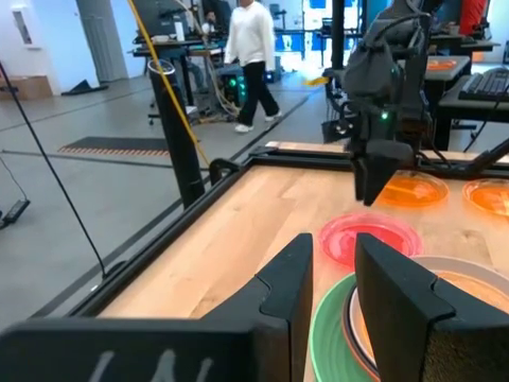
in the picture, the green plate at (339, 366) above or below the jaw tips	below
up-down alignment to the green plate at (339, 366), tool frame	20 cm down
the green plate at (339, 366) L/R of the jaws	right
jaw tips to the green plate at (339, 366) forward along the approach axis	14 cm
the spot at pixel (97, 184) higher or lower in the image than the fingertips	higher
